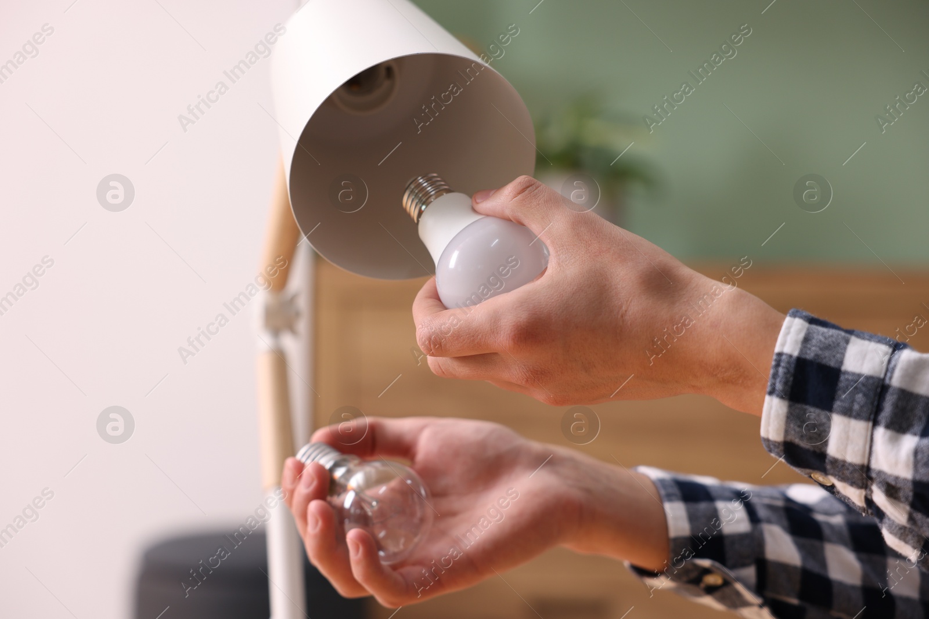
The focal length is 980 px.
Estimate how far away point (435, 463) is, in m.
0.732
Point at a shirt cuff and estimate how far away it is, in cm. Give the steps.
Position in the image: (826, 402)
Edges: (818, 318), (831, 493)
Span in the image = √((831 - 818)² + (493 - 318)²) = 175 px
Real span ≈ 8.6 cm
Distance = focal length · real span / span in the image = 980 · 8.6 / 175 = 48.2 cm
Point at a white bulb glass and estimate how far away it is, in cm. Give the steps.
Position in the image: (472, 245)
Edges: (405, 193), (524, 284)
Span in the image = √((524 - 405)² + (284 - 193)²) = 150 px
Real span ≈ 7.6 cm
Distance = focal length · real span / span in the image = 980 · 7.6 / 150 = 49.7 cm
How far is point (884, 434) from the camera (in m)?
0.470
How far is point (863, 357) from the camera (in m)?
0.479
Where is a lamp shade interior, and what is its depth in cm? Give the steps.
Position in the image: (403, 149)
Edges: (303, 231), (504, 79)
Span in the image = √((504 - 303)² + (231 - 79)²) = 252 px
Real span ≈ 15.0 cm
Distance = focal length · real span / span in the image = 980 · 15.0 / 252 = 58.3 cm
